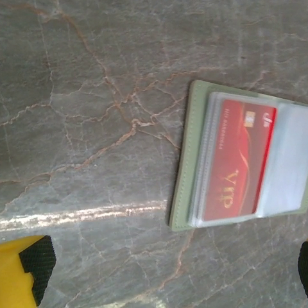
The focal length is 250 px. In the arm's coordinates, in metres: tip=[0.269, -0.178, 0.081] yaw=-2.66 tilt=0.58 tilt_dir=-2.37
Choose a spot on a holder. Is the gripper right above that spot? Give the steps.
Holder: pixel (185, 160)
Spot straight below the gripper: (115, 184)
Offset right in the picture ≈ 0.047 m
Offset up in the picture ≈ 0.007 m
Picture right, in the arm's axes = (cos(yaw), sin(yaw)) = (cos(-2.66), sin(-2.66)) = (-0.886, -0.463)
Picture up, in the arm's axes = (-sin(yaw), cos(yaw)) = (0.463, -0.886)
Move = offset right × picture right + offset up × picture up = 0.047 × (-0.886, -0.463) + 0.007 × (0.463, -0.886) = (-0.038, -0.028) m
New position = tip + move = (0.269, -0.178) + (-0.038, -0.028) = (0.231, -0.206) m
Distance to move = √((-0.038)² + (-0.028)²) = 0.047 m
Lined up (within 0.02 m)? 0.047 ≥ 0.02, so no
